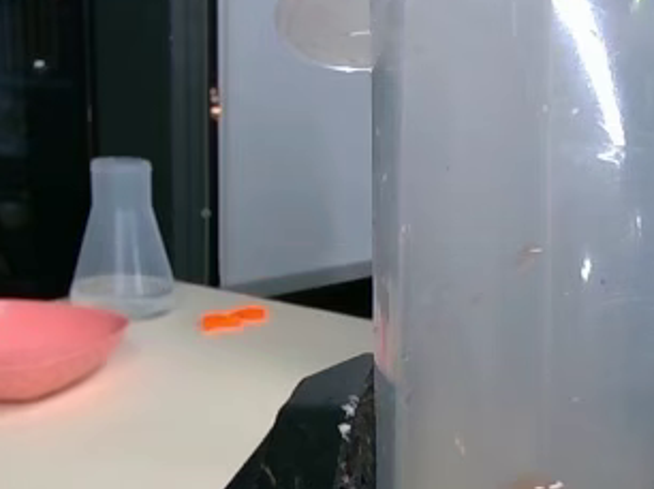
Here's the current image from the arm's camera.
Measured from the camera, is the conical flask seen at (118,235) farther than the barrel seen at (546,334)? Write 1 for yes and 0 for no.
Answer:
1
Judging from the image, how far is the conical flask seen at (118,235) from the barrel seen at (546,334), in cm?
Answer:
74.4 cm
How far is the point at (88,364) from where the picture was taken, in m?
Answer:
0.623 m
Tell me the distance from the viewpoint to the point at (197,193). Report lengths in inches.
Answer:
48.0 in
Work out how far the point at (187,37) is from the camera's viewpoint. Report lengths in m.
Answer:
1.209 m
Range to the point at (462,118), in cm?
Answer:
7.7 cm
